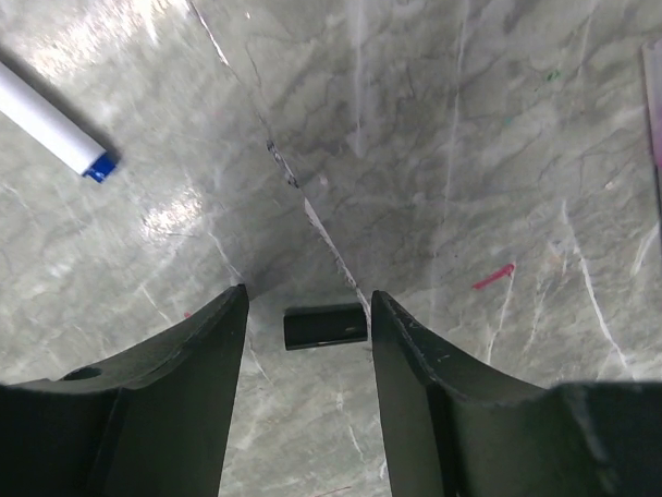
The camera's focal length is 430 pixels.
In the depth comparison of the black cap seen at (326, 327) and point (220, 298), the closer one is point (220, 298).
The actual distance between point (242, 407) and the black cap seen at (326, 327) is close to 6.1 centimetres.
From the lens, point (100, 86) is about 11.4 centimetres away.
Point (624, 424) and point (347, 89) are 10.7 centimetres apart.
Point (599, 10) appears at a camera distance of 11.4 centimetres.
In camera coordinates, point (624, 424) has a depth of 3.2 centimetres.
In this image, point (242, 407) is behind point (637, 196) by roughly 4.0 centimetres.
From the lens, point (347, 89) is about 12.0 centimetres away.
